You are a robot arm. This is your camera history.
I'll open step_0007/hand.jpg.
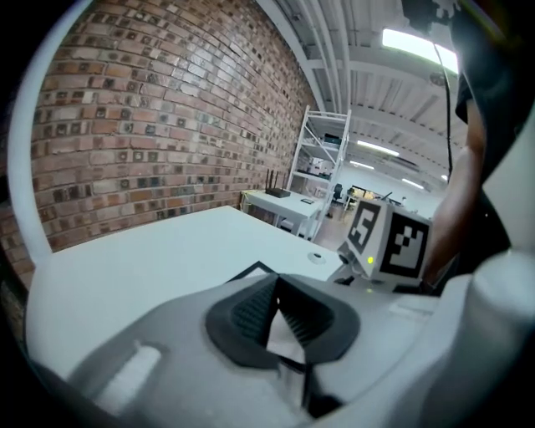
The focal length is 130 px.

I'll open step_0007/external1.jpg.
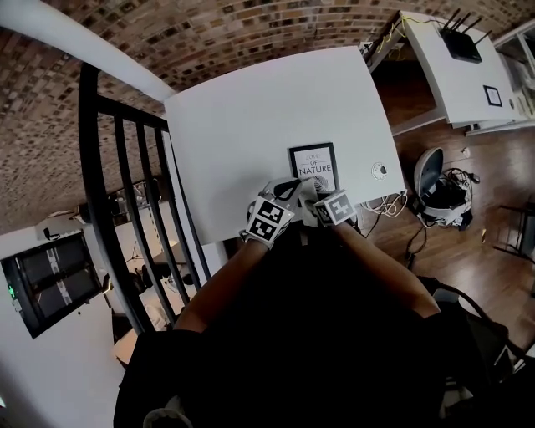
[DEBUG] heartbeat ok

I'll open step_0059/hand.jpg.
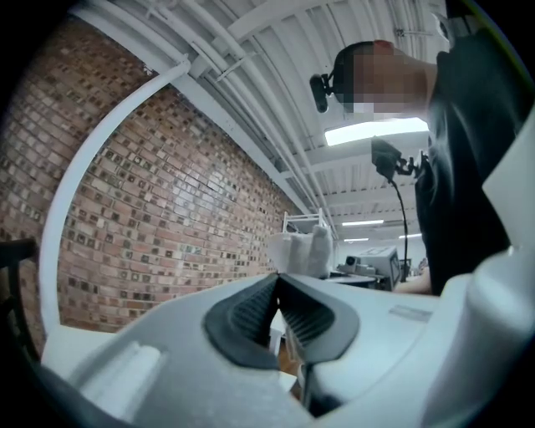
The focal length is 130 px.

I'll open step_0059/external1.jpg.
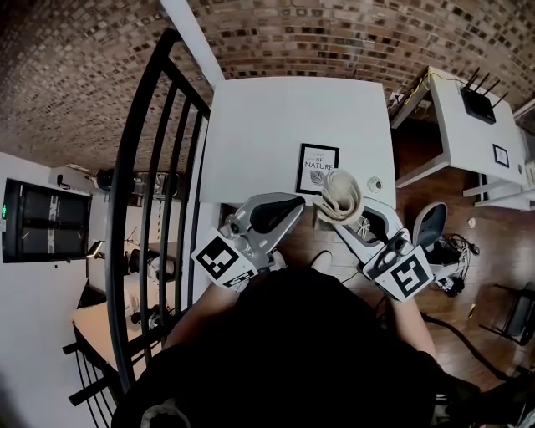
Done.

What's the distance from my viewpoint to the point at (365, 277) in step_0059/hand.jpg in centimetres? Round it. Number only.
15
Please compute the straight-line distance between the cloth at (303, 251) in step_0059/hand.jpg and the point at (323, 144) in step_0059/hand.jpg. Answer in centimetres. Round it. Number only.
220
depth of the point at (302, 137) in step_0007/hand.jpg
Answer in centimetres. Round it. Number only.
159
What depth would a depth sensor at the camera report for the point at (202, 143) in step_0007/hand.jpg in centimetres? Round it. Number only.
62
